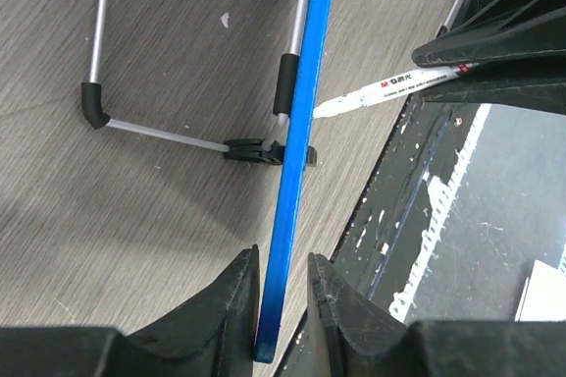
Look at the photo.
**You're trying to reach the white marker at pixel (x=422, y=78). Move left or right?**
Right for the white marker at pixel (x=422, y=78).

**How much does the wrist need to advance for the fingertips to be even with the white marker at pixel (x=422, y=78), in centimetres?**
9.7 cm.

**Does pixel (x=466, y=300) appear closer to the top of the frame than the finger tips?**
No.

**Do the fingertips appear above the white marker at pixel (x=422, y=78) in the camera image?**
No.

